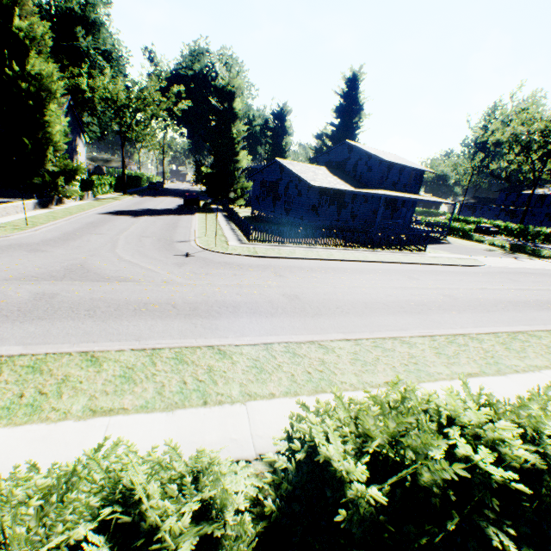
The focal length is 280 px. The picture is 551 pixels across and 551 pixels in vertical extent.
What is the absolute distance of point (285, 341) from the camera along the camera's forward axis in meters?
7.39

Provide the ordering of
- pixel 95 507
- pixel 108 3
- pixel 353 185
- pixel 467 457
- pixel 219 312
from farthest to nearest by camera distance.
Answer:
1. pixel 108 3
2. pixel 353 185
3. pixel 219 312
4. pixel 467 457
5. pixel 95 507

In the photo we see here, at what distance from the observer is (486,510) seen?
3262 mm

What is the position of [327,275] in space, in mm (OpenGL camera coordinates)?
(2654, 22, -14039)

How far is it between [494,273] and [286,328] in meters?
18.4

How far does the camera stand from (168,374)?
565 centimetres

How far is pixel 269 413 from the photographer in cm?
500

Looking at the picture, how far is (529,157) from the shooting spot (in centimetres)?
4606

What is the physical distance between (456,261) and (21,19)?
36797mm

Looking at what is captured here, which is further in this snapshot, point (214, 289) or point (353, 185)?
point (353, 185)

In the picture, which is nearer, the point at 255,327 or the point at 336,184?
the point at 255,327

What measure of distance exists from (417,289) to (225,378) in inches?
439

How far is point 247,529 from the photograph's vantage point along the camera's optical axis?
104 inches

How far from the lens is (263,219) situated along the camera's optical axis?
106 ft

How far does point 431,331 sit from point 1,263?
16.0m

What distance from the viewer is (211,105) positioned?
5572cm

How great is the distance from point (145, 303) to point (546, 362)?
12045 millimetres

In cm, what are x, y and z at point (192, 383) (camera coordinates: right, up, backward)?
(-166, -215, -549)

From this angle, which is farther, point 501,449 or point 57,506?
point 501,449

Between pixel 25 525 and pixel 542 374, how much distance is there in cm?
1058

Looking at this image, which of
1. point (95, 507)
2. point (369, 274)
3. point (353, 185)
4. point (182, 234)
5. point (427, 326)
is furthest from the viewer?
point (353, 185)

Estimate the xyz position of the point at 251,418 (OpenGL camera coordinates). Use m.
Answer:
(-0.42, -2.52, -4.85)

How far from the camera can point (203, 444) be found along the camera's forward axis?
168 inches
